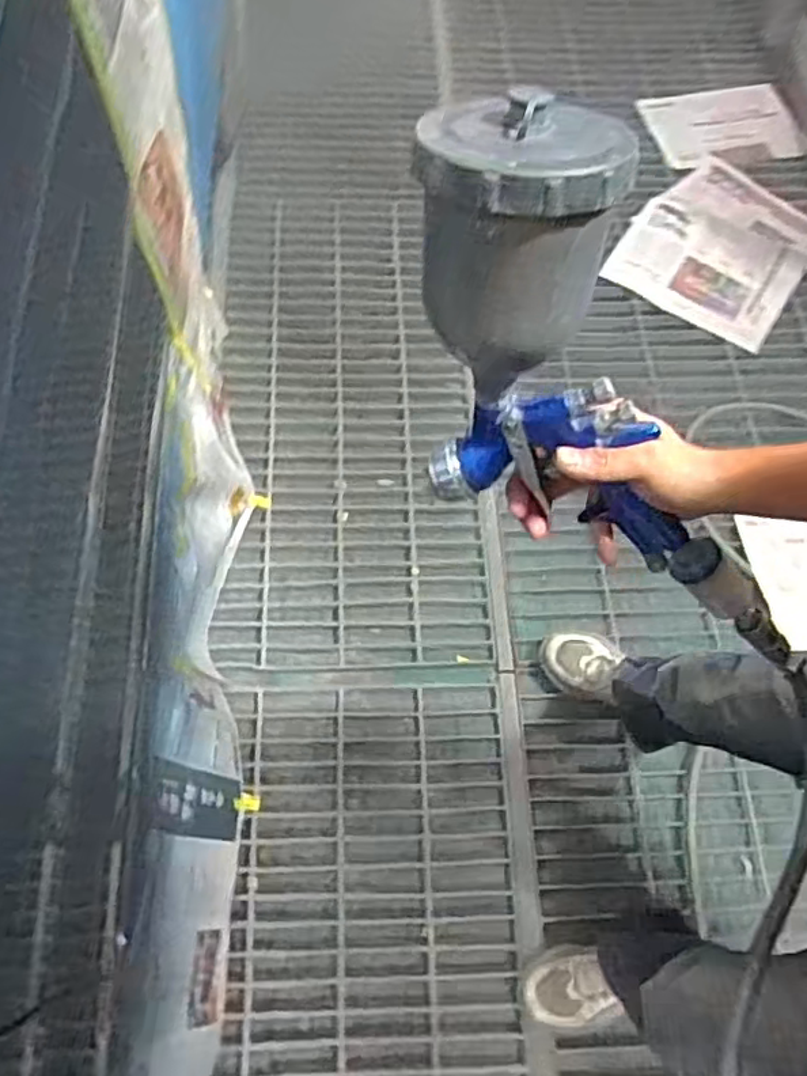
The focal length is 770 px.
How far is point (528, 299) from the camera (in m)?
0.404
